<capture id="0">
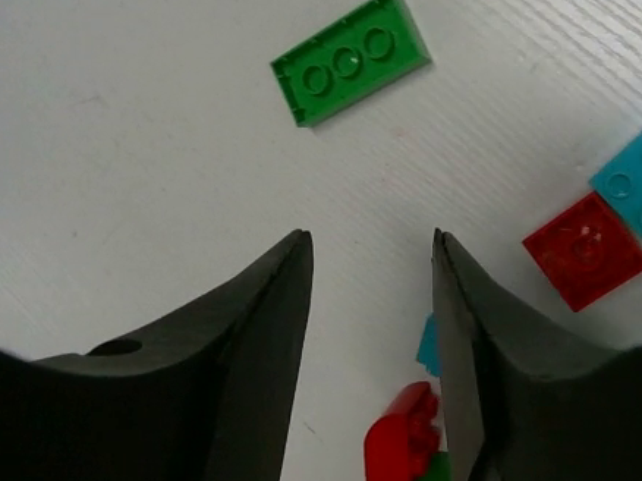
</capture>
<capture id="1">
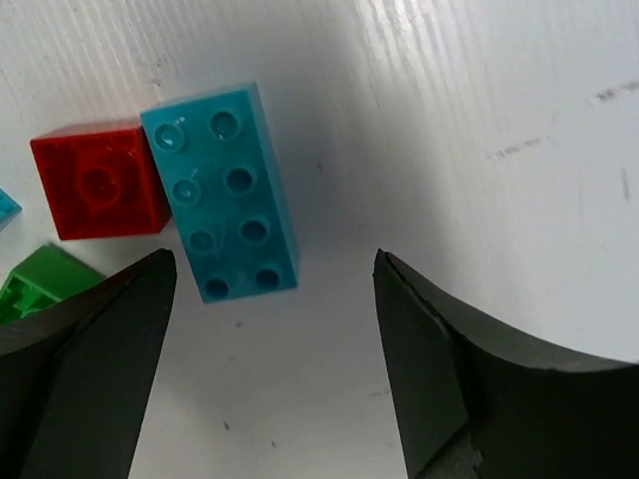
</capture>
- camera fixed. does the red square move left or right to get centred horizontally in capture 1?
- Right.
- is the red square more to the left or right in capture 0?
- Right.
